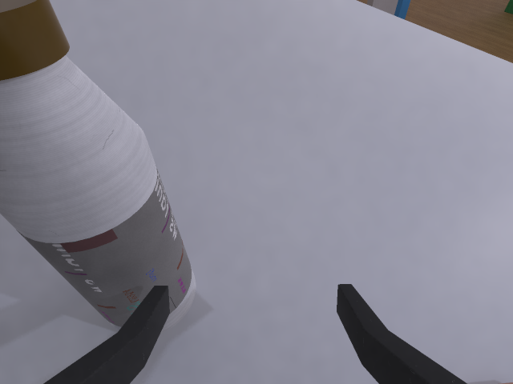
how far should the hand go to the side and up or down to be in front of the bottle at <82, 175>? left: 5.0 cm, up: 5.4 cm
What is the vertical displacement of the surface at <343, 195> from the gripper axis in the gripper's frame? up: 2.0 cm
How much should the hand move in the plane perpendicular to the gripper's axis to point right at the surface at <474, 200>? right: 16.8 cm, up: 1.7 cm
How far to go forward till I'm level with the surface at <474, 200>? 10.9 cm
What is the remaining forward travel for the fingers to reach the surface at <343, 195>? 11.7 cm
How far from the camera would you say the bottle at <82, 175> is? 8.8 cm
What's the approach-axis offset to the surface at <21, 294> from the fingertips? 5.8 cm
